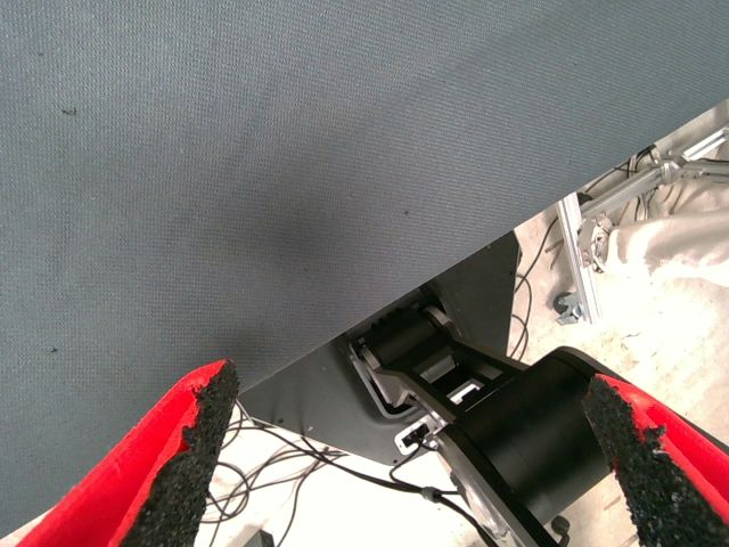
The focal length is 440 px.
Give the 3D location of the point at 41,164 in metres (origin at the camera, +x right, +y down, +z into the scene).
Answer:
(-0.079, -0.027, 0.105)

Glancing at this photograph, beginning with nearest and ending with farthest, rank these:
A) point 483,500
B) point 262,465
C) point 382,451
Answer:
point 483,500 → point 382,451 → point 262,465

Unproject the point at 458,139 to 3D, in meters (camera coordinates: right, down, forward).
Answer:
(0.028, -0.045, 0.142)

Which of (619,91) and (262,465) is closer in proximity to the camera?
(619,91)

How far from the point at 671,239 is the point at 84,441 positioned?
48.17 inches

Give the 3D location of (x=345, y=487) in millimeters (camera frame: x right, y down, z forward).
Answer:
(-75, 589, 1243)

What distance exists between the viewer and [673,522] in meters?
0.069

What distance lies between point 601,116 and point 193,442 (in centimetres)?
16.6

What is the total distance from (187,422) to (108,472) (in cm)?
1.4

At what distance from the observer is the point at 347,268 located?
0.463 feet

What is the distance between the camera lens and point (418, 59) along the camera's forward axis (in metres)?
0.130

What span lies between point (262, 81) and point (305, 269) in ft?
0.177

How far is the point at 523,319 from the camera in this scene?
1.245 metres

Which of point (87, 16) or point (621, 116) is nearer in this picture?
point (87, 16)

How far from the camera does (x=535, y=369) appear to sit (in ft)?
1.522

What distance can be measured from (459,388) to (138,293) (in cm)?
64.9

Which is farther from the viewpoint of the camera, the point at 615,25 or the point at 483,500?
the point at 483,500

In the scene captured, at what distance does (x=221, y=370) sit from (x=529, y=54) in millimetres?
134

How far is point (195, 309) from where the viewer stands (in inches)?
5.00

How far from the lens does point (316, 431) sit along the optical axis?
844 millimetres

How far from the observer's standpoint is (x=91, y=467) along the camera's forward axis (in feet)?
0.421

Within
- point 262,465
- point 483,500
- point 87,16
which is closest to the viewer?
point 87,16

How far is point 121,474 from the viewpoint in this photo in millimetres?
64
